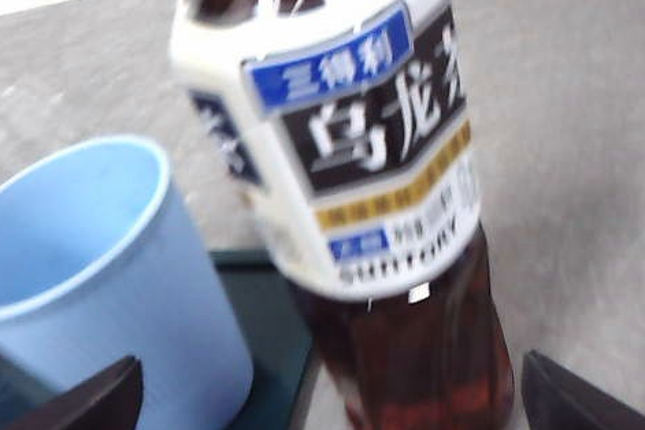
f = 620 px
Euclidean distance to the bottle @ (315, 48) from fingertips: 6 cm.
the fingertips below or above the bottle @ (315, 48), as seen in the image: Below.
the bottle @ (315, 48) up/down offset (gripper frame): Up by 6 cm.
